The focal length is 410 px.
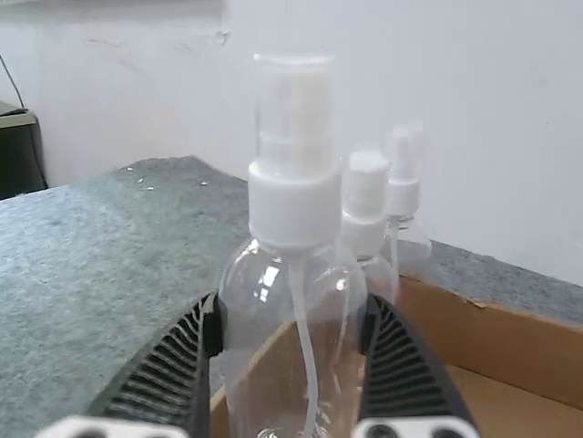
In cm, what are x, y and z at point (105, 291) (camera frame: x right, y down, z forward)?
(-16.2, 6.5, 36.8)

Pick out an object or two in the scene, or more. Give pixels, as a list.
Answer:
- clear bottle (291, 301)

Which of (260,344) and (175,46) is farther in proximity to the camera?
(175,46)

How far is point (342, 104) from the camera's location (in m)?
0.475

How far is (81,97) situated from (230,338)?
0.831 meters

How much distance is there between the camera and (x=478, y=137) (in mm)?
397

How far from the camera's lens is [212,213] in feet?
1.647

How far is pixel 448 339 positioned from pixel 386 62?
28.6 centimetres

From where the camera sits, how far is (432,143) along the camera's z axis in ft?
1.404

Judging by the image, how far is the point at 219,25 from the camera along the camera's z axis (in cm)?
53.2

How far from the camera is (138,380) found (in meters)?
0.091

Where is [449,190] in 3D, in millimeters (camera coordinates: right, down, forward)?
(169, -29, 433)

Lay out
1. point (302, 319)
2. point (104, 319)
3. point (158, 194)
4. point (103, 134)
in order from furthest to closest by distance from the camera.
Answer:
point (103, 134), point (158, 194), point (104, 319), point (302, 319)

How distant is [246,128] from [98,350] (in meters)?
0.364

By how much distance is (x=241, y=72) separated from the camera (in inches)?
21.40

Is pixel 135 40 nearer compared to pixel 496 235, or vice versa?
pixel 496 235

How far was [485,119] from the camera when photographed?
387 mm

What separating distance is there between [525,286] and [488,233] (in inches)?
2.56
